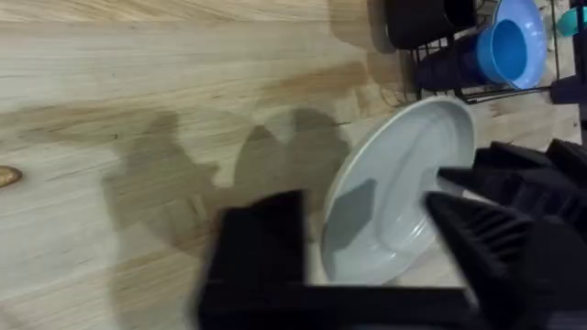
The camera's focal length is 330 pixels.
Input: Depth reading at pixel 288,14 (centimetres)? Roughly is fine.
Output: 42 cm
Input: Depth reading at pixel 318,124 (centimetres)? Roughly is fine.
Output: 44 cm
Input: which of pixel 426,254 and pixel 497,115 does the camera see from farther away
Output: pixel 497,115
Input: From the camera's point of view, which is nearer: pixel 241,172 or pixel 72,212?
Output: pixel 72,212
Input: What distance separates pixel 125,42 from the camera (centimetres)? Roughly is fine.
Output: 33 cm
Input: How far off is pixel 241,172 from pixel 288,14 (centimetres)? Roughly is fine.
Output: 21 cm
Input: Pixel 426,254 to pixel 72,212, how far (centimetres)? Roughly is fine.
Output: 49 cm
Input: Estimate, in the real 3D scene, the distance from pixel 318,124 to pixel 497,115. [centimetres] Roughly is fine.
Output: 42 cm
